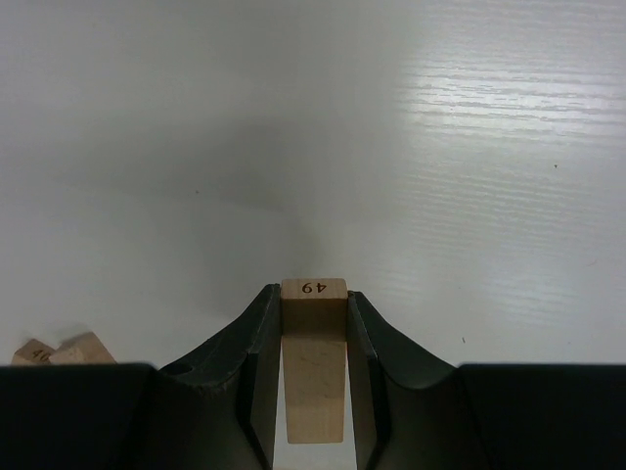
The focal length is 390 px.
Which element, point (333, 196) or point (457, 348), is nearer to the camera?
point (333, 196)

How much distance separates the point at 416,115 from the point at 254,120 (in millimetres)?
69

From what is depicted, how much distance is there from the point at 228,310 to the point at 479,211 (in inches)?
5.40

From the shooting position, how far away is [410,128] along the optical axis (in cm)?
16.2

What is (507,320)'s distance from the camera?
0.191 metres

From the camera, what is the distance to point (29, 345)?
236 millimetres

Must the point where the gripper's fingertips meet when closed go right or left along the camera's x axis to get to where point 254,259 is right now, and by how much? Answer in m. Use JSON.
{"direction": "left", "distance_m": 0.030}

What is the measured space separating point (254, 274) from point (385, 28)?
4.99 inches

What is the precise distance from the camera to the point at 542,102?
152 mm

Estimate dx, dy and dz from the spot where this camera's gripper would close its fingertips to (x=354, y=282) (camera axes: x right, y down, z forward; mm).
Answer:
(20, 0, 44)

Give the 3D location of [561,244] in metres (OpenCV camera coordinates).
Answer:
(0.109, 0.002, 0.173)

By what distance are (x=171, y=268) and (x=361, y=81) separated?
5.25 inches

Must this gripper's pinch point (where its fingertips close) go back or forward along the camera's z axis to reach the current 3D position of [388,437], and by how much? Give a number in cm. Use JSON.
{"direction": "back", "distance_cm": 9.3}

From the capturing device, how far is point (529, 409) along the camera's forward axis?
0.101ft

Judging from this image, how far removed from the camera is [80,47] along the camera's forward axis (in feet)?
0.544

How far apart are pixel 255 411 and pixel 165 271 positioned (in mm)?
147

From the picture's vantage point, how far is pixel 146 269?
0.677 feet

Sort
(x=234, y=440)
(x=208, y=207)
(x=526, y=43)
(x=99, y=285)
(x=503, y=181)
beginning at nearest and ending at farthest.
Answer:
(x=234, y=440)
(x=526, y=43)
(x=503, y=181)
(x=208, y=207)
(x=99, y=285)

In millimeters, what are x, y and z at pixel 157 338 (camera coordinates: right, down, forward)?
(-95, 57, 223)

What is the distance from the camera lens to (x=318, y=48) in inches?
6.09

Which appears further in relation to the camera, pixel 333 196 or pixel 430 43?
pixel 333 196

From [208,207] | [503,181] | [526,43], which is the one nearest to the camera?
[526,43]

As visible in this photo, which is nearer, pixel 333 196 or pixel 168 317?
pixel 333 196

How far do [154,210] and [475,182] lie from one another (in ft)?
0.503

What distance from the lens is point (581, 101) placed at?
0.150 meters

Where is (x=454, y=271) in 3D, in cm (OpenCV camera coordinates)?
(6.4, 1.5, 18.4)

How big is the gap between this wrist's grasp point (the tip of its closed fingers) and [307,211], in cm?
4.8
